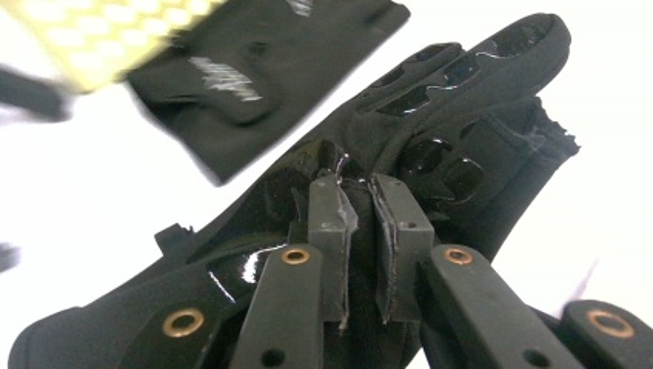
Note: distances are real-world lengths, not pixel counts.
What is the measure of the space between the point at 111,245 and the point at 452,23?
0.798 ft

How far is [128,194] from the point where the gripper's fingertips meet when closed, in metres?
0.122

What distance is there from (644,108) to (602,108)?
0.077 feet

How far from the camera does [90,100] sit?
19.9 centimetres

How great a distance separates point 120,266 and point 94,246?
0.018 m

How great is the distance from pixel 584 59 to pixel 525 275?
156 millimetres

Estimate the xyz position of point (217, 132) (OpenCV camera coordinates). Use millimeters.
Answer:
(-58, -28, 180)

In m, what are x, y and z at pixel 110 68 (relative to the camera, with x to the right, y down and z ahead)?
(-0.134, -0.072, 0.206)

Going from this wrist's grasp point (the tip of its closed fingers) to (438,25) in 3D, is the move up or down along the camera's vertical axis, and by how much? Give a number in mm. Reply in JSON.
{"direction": "up", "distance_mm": 115}

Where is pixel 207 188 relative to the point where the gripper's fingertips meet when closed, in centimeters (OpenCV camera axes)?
(-6.9, -0.4, 5.7)

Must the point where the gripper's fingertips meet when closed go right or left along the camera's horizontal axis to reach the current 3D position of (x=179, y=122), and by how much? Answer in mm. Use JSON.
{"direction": "left", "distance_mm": 90}

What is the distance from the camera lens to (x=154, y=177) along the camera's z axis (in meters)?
0.173

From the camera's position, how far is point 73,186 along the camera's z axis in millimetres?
171

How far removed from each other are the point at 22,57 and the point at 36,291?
15.8cm

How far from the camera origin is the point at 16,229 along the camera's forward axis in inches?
6.29

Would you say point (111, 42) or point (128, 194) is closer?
point (128, 194)

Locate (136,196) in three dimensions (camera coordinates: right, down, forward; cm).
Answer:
(-9.6, 0.6, 16.8)

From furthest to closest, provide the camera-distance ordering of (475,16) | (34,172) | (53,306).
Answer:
(475,16) → (34,172) → (53,306)

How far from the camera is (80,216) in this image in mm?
163

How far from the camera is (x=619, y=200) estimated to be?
164 mm

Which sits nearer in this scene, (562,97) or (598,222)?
(598,222)

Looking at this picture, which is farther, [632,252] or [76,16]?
[76,16]

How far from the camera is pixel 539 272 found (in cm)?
14.7

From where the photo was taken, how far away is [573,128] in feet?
0.610

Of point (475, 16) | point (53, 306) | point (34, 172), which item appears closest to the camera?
point (53, 306)

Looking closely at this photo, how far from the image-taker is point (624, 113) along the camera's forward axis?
19.1cm

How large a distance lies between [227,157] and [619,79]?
23.8 cm
